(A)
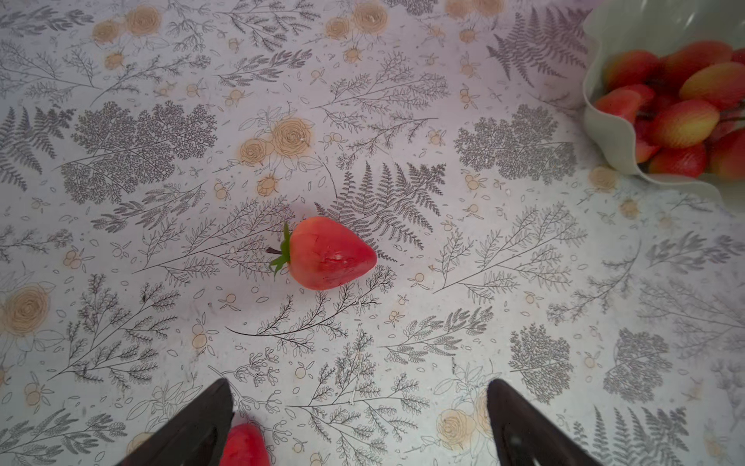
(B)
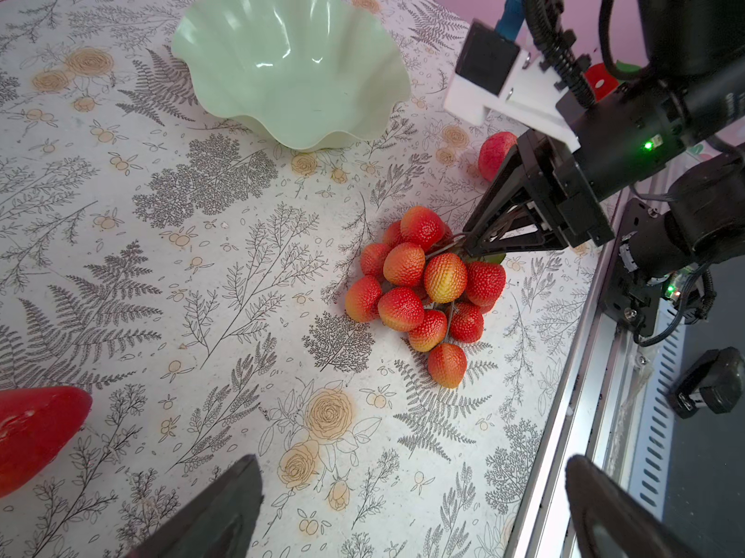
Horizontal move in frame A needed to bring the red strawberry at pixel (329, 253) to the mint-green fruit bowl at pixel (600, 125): right.
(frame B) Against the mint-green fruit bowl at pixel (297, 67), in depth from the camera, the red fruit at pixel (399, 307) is closer.
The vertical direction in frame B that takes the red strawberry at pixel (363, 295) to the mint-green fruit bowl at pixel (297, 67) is up.
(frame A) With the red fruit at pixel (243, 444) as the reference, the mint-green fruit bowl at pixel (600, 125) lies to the right in the picture.
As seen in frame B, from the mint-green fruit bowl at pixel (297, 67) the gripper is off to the right.
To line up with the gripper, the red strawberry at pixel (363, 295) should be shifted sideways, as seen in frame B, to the right.
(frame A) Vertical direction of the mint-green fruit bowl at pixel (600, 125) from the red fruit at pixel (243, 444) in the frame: up
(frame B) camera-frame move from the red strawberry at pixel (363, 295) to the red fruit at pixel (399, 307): 35mm right, 9mm down and 22mm back
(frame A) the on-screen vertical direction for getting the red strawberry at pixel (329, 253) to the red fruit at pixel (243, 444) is down
